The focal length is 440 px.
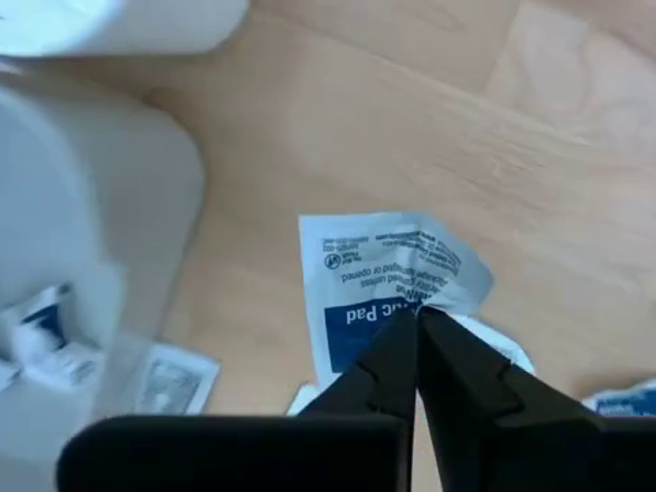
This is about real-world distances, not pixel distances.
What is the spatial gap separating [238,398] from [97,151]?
0.438ft

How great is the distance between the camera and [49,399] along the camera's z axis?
20.6 cm

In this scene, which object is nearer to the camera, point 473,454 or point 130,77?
point 473,454

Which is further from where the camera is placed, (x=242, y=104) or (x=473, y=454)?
(x=242, y=104)

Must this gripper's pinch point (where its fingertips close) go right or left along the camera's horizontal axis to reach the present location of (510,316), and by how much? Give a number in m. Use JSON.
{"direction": "right", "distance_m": 0.053}

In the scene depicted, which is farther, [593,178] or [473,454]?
[593,178]

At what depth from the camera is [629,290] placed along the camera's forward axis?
0.16 metres

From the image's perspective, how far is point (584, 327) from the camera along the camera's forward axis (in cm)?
16.9

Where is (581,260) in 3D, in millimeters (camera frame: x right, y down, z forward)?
(98, 6, 162)

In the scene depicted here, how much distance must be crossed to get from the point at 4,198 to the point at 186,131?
3.02 inches

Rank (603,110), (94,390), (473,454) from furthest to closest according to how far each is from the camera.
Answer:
(94,390), (603,110), (473,454)

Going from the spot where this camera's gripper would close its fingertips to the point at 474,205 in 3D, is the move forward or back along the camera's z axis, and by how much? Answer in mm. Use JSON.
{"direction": "forward", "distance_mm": 53}

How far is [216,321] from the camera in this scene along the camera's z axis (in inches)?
7.38

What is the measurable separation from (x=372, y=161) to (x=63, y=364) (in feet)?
0.50

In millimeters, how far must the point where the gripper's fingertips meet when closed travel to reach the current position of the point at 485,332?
81

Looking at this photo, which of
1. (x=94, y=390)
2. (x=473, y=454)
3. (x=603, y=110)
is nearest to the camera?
(x=473, y=454)

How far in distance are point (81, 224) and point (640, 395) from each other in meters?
0.24

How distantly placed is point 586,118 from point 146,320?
7.36 inches

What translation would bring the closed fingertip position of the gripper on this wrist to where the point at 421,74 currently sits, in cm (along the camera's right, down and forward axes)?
(1.1, -7.8, 4.2)

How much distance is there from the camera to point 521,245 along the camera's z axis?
0.16 metres

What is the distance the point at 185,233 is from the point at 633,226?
0.17 metres

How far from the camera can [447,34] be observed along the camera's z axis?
14.4cm

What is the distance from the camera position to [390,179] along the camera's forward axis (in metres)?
0.16

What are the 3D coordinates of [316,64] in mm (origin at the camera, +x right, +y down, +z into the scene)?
(-4, -62, 152)

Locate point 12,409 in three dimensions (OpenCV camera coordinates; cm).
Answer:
(-14.0, 7.3, 21.0)

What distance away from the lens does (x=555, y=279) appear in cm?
16.5

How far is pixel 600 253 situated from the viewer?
0.16 meters
